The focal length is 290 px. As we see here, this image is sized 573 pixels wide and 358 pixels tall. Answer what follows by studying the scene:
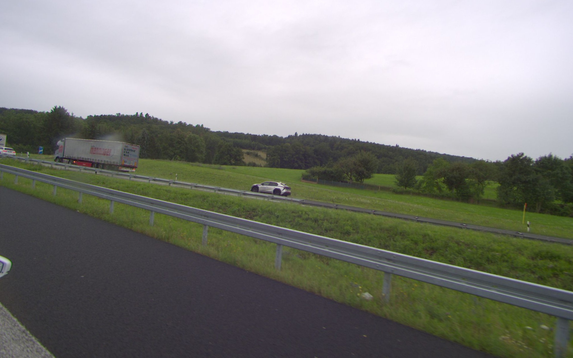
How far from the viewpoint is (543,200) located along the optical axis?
2004 inches

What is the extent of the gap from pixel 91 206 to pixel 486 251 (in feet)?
35.9

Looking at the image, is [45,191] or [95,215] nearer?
[95,215]

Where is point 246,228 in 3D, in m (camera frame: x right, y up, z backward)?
(-0.83, -0.80, -5.88)

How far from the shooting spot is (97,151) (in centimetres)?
4099

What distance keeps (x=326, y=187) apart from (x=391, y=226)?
4089 cm

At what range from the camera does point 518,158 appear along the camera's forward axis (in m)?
53.3

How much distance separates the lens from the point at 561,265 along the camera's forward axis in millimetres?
6457

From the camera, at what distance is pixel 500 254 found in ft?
22.5

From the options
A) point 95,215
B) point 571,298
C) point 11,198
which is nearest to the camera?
point 571,298

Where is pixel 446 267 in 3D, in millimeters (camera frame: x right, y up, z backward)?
(3615, -1760, -6695)

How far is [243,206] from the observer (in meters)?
10.8

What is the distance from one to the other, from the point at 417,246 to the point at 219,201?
7.23 meters

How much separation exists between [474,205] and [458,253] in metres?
47.2

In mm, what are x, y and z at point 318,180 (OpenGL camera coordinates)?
(5663, 1089, -54064)

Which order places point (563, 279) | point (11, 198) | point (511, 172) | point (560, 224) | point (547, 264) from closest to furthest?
point (563, 279) → point (547, 264) → point (11, 198) → point (560, 224) → point (511, 172)

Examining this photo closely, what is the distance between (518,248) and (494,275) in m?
1.59

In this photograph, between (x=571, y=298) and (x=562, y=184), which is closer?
(x=571, y=298)

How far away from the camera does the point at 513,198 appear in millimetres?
52712

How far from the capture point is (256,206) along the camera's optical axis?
10.8 metres

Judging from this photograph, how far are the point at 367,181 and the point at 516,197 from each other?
25.7 metres

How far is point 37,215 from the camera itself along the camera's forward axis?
7327 millimetres

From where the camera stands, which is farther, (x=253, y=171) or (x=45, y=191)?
(x=253, y=171)
